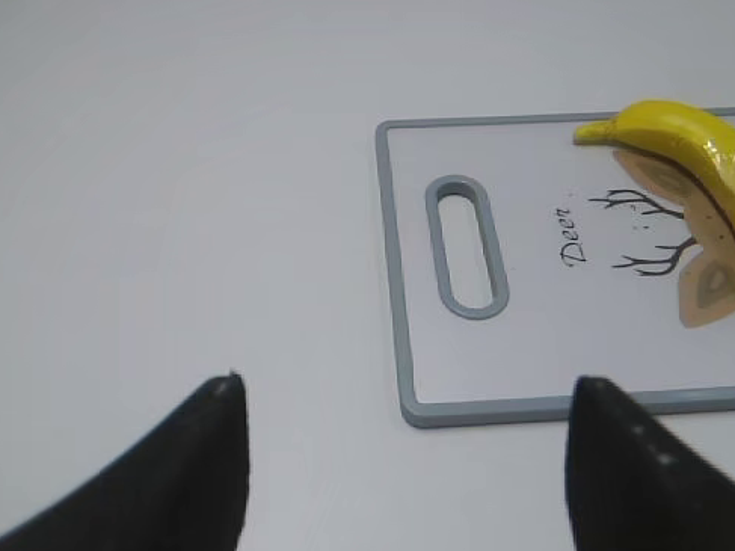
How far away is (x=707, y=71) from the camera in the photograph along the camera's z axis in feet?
1.801

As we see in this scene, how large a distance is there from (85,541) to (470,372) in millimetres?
329

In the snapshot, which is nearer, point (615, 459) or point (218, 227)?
point (615, 459)

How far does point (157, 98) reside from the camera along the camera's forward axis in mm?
544

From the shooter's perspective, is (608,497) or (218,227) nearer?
(608,497)

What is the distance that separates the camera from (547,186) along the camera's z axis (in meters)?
0.475

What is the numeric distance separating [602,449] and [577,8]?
0.579 m

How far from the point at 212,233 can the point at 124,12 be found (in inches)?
10.47

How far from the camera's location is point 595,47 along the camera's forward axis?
0.572 meters

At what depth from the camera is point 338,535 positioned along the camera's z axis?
34.8 cm

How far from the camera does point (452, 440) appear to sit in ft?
1.227

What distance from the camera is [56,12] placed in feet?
2.021

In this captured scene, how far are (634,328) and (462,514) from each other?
143 mm

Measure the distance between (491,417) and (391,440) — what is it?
52 mm

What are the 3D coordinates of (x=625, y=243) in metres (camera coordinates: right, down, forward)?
(0.156, -0.019, 0.444)

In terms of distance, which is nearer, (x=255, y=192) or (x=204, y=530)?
(x=204, y=530)

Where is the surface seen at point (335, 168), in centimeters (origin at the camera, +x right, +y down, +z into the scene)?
(-2.1, -7.2, 49.5)

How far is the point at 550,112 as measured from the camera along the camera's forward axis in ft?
1.720

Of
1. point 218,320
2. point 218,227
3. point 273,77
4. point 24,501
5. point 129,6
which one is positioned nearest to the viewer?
point 24,501

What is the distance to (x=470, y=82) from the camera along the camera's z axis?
0.549 metres

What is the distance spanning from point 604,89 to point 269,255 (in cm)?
28.1

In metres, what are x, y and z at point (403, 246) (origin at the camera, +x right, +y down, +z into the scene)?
(0.022, -0.017, 0.447)

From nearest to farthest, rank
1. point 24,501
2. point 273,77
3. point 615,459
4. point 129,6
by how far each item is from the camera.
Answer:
point 615,459 < point 24,501 < point 273,77 < point 129,6
